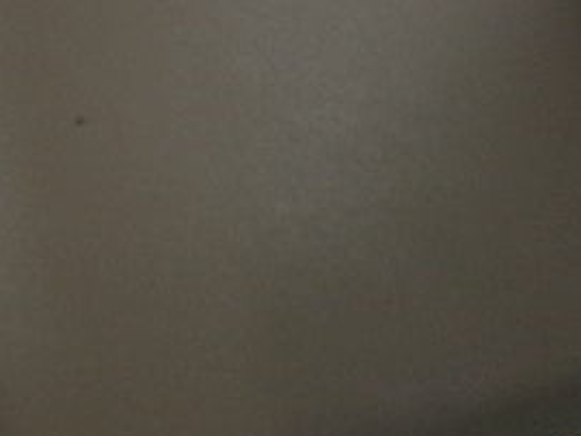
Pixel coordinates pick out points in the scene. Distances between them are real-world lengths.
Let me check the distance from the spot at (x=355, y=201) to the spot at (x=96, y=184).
About 0.08 m apart.
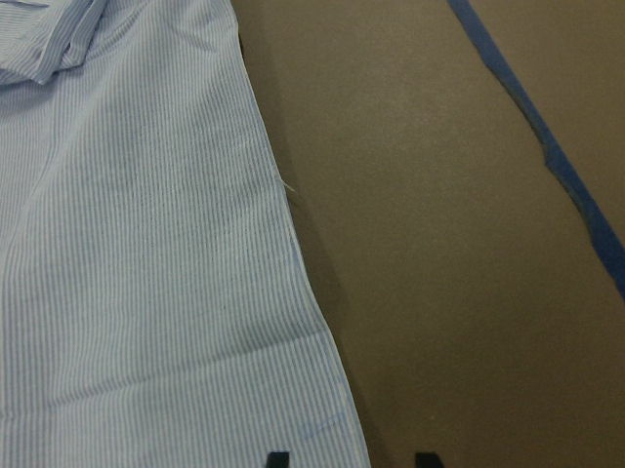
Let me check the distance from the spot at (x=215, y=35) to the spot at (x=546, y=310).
About 0.25 m apart.
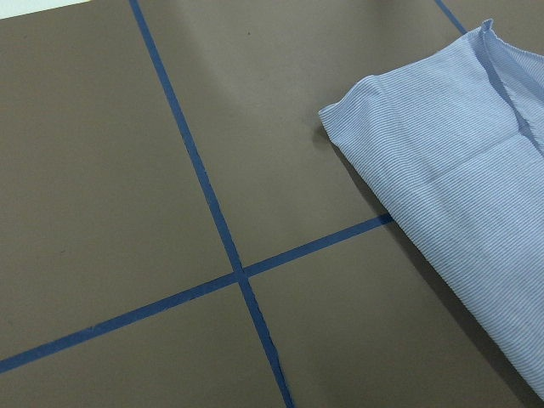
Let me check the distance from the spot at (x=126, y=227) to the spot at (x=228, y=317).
About 0.13 m apart.
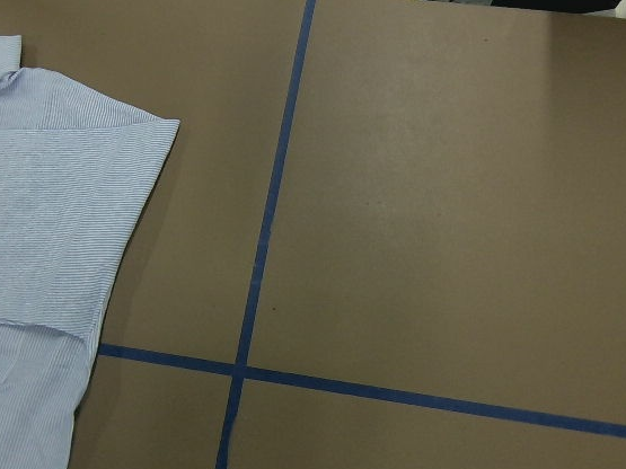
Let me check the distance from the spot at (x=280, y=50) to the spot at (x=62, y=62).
About 0.23 m apart.
